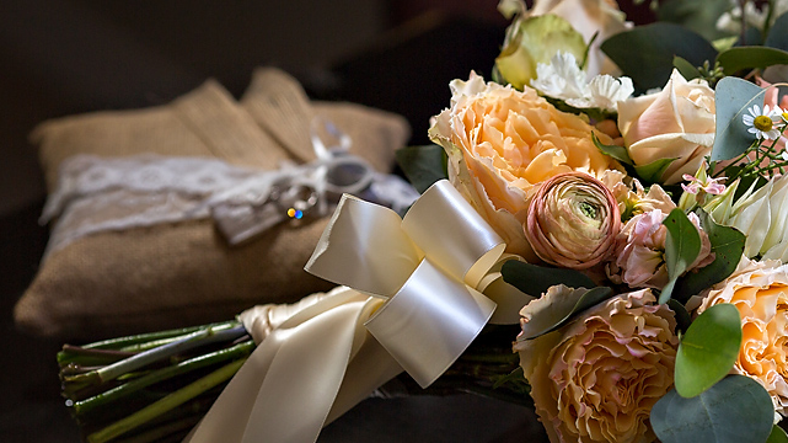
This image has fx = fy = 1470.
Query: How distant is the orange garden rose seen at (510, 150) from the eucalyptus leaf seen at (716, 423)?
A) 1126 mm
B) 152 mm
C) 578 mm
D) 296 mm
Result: B
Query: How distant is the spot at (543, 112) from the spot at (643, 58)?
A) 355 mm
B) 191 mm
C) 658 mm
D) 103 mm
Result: D
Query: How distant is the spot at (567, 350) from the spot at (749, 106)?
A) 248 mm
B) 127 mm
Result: B
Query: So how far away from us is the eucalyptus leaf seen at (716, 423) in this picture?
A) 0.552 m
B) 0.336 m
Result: A
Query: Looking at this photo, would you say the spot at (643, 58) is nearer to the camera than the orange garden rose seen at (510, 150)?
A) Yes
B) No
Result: B
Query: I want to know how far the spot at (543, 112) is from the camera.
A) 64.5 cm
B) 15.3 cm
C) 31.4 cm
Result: A
